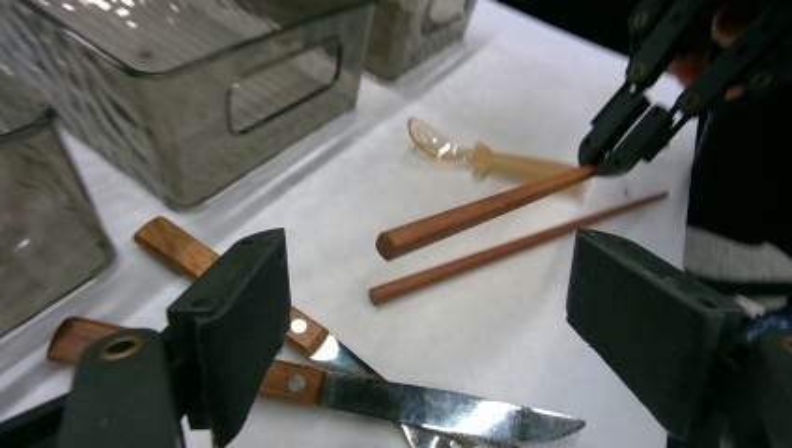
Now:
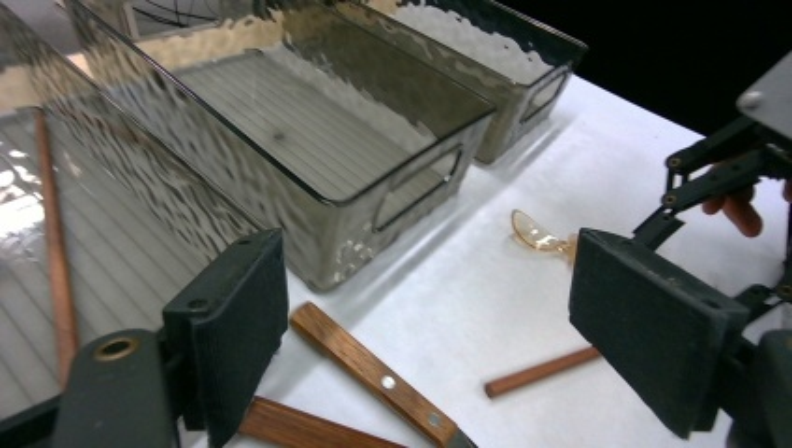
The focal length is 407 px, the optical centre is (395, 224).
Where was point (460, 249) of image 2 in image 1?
[353, 162]
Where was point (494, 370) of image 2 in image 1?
[381, 278]
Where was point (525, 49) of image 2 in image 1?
out of view
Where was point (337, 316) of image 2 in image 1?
[198, 232]
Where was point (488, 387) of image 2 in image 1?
[373, 295]
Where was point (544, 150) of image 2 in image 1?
[455, 69]
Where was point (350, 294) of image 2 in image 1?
[218, 209]
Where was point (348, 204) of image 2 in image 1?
[167, 77]
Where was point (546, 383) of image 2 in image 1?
[440, 287]
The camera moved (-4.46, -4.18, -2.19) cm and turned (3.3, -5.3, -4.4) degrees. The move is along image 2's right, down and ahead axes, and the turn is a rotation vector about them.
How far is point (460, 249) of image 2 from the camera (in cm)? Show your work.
In image 1: (353, 162)
Lens distortion: small
With the camera's turn undone = (353, 162) rotated by (-3.3, 5.3, 4.4) degrees = (395, 184)
Shift in x = 395 - 460 = -65 px
Pixels from centre = 395 - 395 = 0 px
Depth = (focal length × move right - pixels from centre × move ahead) / shift = (407 × (-4.46) - 0 × (-2.19)) / (-65) = (-1815.22 - 0) / (-65) = -1815.22 / (-65) = 27.9 cm
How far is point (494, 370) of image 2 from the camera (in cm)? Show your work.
In image 1: (381, 278)
Lens distortion: small
With the camera's turn undone = (381, 278) rotated by (-3.3, 5.3, 4.4) degrees = (414, 302)
Shift in x = 414 - 494 = -80 px
Pixels from centre = 414 - 395 = 19 px
Depth = (focal length × move right - pixels from centre × move ahead) / shift = (407 × (-4.46) - 19 × (-2.19)) / (-80) = (-1815.22 - (-41.61)) / (-80) = -1773.61 / (-80) = 22.2 cm
